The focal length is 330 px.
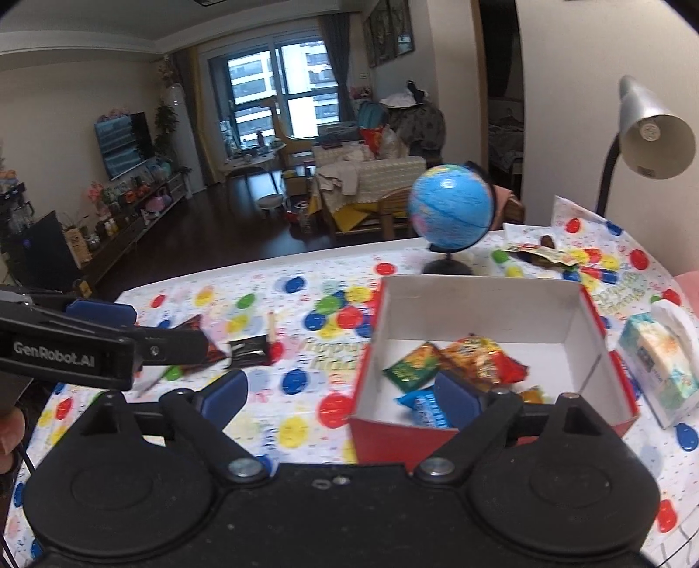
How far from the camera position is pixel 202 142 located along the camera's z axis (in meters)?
4.13

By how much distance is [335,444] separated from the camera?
0.35 metres

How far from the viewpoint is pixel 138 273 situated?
2.47 metres

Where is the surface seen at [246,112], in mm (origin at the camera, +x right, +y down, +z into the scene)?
(-1464, -2811, 4221)

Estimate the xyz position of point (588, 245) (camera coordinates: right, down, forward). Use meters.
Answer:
(0.518, -0.112, 0.538)

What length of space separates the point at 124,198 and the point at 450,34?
133.32 inches

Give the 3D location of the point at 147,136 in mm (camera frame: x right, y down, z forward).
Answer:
(-2606, -2148, 3376)

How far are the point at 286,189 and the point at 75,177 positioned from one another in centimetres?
225.9

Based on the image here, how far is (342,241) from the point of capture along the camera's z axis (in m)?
2.27

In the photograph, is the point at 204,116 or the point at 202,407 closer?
the point at 202,407

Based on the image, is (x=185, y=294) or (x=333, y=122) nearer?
(x=185, y=294)

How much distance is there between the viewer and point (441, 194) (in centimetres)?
44.7

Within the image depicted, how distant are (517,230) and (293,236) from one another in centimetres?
211.0

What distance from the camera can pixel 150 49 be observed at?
9.349 ft

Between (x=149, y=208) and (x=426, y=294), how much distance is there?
377.7 cm

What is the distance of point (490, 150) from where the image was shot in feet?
10.52

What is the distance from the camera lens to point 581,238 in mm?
557

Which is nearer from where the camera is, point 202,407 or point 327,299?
point 202,407

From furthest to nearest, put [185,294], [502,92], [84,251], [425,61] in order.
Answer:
[502,92] → [84,251] → [425,61] → [185,294]

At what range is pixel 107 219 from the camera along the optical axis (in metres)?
2.55

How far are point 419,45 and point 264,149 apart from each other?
239.7cm

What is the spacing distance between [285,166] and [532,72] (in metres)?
3.93

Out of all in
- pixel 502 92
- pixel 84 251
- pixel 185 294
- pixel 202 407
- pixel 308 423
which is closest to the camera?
pixel 202 407
